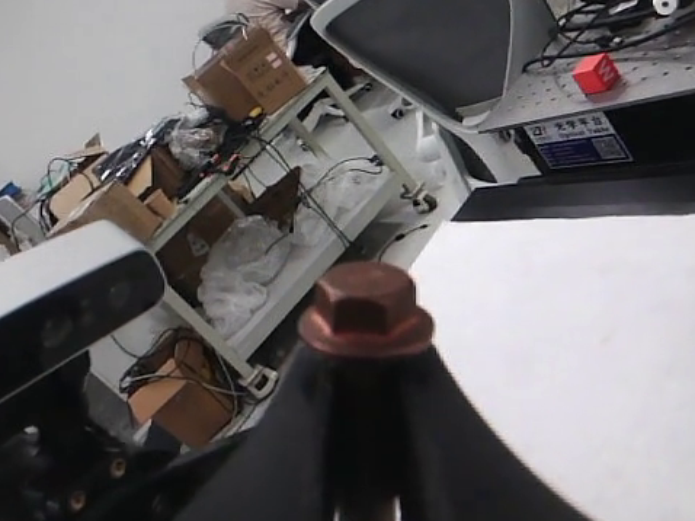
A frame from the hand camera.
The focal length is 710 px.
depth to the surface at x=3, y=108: 167.7 inches
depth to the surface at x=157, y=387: 107.9 inches
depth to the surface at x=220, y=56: 111.1 inches
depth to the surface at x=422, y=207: 120.9 inches
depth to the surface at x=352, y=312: 4.1 inches
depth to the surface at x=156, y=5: 179.9 inches
